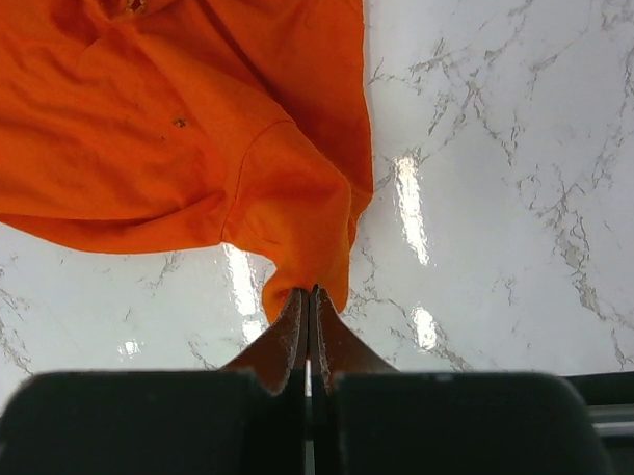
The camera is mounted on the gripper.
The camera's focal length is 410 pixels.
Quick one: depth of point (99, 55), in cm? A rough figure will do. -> 25 centimeters
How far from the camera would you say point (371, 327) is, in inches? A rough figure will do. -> 11 inches
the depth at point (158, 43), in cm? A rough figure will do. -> 23 centimeters
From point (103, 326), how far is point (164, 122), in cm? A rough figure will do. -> 16 centimeters
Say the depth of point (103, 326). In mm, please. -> 304 millimeters
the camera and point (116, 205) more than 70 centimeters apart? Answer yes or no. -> No
